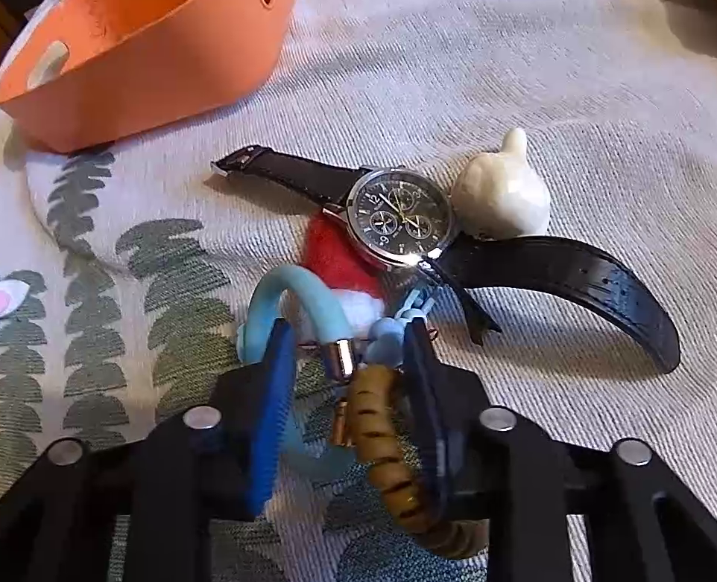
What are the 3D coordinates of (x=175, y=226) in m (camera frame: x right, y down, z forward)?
(-0.077, -0.025, 0.182)

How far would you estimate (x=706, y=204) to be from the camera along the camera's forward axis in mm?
139

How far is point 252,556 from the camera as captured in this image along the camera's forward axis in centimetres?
12.8

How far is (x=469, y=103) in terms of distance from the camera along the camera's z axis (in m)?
0.19

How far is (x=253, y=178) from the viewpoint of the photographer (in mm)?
188

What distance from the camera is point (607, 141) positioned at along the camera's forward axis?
0.507 ft

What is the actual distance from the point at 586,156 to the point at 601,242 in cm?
3.4

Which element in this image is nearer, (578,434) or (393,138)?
(578,434)

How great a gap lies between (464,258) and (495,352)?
0.106ft

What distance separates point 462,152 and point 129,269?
14.8 centimetres

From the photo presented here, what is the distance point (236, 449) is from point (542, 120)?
163 millimetres

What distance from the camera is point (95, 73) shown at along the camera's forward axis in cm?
17.5

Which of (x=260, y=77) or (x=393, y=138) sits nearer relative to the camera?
(x=393, y=138)

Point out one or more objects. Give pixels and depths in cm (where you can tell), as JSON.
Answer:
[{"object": "leather-strapped watch", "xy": [401, 216], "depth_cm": 15.1}, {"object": "striped bangle", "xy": [393, 455]}]

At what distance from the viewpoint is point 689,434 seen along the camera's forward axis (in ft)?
0.37

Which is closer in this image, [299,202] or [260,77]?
[299,202]

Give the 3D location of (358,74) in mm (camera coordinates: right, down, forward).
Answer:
(0, -104, 207)

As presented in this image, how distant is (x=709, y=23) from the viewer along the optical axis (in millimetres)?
167
